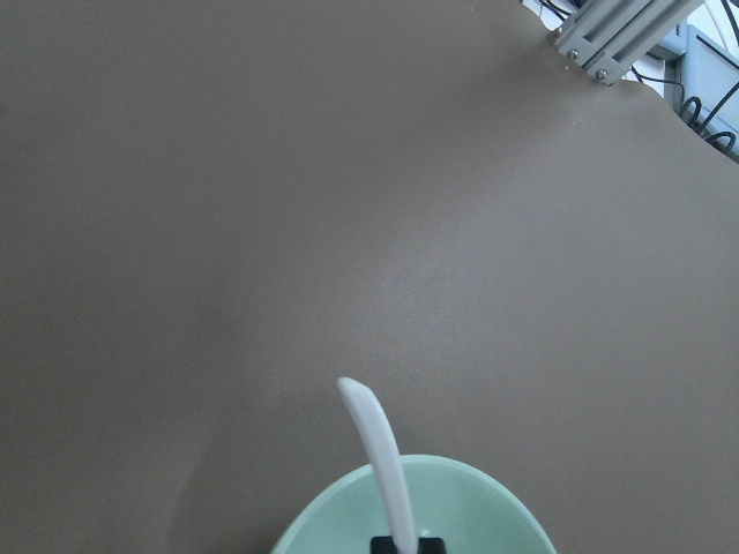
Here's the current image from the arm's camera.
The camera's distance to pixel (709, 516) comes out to 33.3 centimetres.
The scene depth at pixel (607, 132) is 46.1 centimetres.
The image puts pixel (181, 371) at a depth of 23.7 centimetres.
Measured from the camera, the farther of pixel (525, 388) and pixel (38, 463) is pixel (525, 388).
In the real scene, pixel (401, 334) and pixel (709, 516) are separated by 23.1 centimetres, point to point.
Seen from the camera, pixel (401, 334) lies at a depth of 29.3 centimetres.
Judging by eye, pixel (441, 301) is 31.3 centimetres from the camera.
